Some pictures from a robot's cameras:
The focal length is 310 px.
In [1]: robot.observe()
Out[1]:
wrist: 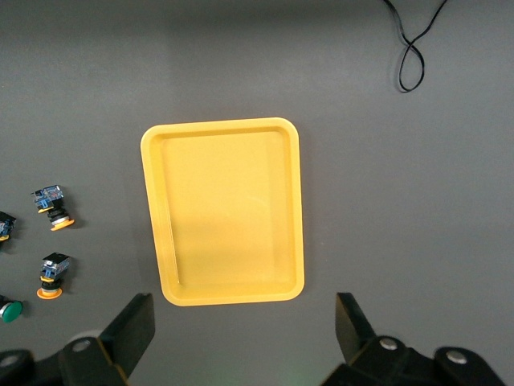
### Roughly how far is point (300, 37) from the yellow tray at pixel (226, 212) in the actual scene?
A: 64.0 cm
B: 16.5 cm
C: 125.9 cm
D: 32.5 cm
D: 32.5 cm

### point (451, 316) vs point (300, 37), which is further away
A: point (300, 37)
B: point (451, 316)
B: point (451, 316)

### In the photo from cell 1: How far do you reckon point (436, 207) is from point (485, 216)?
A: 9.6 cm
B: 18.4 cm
A: 9.6 cm

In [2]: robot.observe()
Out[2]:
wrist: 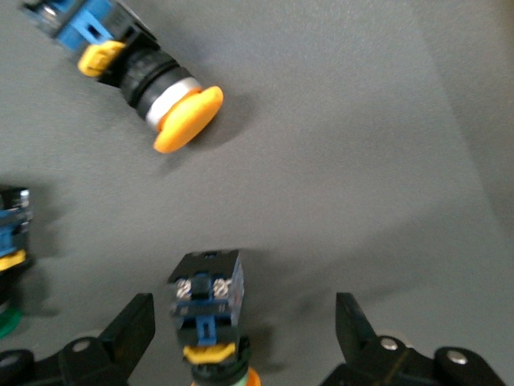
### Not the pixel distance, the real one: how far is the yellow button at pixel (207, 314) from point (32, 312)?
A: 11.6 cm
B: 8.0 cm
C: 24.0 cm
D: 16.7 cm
A: 11.6 cm

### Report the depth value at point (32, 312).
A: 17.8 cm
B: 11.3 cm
A: 17.8 cm

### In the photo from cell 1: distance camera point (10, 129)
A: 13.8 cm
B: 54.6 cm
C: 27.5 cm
B: 54.6 cm

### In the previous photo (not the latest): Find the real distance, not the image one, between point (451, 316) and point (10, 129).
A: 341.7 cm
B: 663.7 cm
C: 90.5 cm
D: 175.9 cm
C: 90.5 cm

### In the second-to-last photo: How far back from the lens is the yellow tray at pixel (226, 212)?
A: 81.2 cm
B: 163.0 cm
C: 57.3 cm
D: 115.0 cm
C: 57.3 cm

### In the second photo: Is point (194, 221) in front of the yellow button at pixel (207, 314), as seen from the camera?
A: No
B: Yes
A: No

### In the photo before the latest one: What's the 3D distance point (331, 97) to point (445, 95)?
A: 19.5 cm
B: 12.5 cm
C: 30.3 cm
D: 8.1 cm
A: 19.5 cm

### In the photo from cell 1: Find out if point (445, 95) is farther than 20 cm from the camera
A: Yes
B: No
A: Yes

